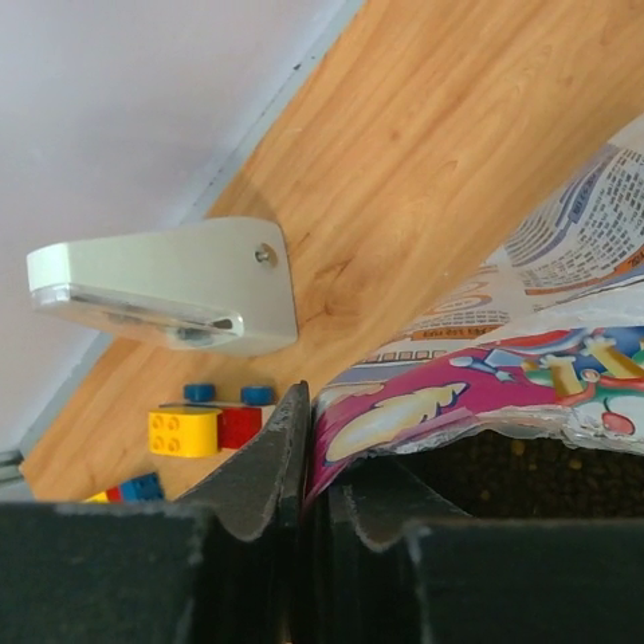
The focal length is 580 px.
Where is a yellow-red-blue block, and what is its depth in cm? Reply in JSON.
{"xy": [180, 425], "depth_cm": 43.6}
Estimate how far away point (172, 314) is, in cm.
39.4
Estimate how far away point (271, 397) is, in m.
0.490
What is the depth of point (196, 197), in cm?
54.0
